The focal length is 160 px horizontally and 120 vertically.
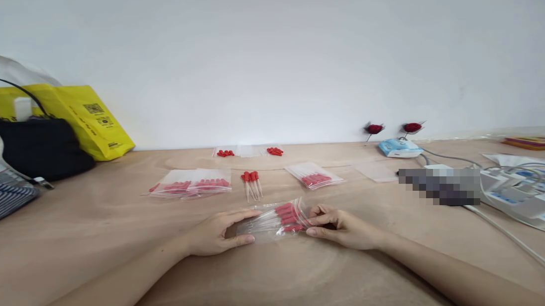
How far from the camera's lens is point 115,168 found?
48.4 cm

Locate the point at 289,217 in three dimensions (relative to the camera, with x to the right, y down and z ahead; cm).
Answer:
(3.2, 16.7, 29.9)

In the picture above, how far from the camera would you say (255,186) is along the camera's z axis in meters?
0.39

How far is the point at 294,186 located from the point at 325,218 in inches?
5.91

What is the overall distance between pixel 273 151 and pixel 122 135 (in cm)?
58.3

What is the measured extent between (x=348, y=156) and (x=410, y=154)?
19.1 centimetres

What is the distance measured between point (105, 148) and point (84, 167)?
3.82 inches

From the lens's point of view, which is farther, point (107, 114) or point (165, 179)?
point (107, 114)

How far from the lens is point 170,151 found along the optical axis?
0.61 m

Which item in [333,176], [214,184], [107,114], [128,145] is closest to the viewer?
[214,184]

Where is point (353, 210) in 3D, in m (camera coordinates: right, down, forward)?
(0.171, 0.163, 0.328)

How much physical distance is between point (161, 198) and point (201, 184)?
0.09m

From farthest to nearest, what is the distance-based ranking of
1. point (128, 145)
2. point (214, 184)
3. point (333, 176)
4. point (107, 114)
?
point (128, 145), point (107, 114), point (333, 176), point (214, 184)

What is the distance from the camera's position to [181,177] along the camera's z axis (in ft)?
1.34

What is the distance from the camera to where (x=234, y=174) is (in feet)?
1.47

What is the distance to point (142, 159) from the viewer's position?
546mm

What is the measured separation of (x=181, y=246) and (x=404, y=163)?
67.2cm

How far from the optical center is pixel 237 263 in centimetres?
22.0

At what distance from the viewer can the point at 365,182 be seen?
0.43 meters

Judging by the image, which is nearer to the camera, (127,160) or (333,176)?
(333,176)

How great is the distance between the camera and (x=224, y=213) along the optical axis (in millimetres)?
268

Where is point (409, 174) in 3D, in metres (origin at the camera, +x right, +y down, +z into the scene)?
(0.386, 0.081, 0.457)
